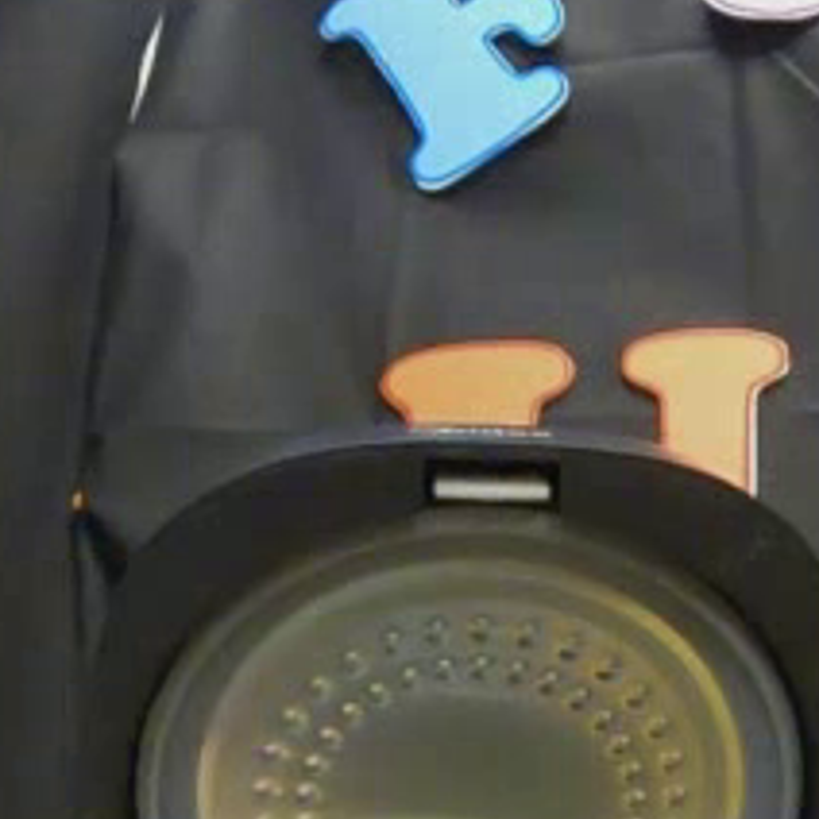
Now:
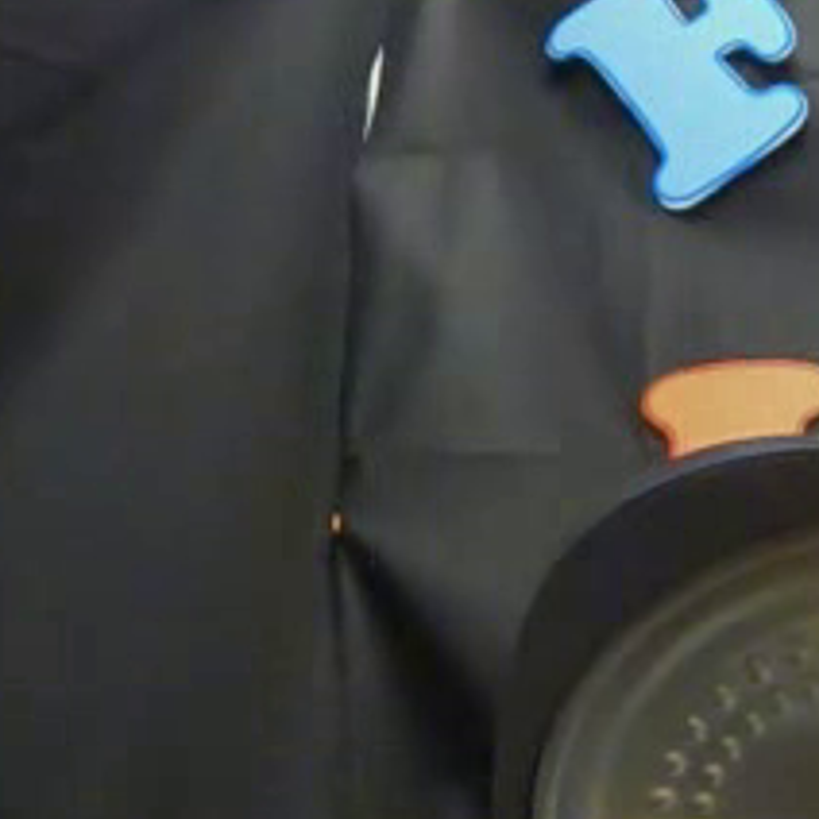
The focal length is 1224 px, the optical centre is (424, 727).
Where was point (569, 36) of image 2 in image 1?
[343, 17]
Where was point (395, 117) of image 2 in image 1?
[164, 97]
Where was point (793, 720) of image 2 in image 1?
[393, 711]
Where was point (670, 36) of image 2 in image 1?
[441, 18]
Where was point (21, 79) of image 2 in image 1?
out of view
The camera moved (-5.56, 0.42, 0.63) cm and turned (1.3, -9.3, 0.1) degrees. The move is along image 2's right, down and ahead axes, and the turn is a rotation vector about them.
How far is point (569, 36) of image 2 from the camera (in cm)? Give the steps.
In image 1: (343, 17)
Lens distortion: too large to triangulate
Depth ≈ 95.7 cm
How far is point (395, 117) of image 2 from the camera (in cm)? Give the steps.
In image 1: (164, 97)
Lens distortion: too large to triangulate
Depth ≈ 103.4 cm
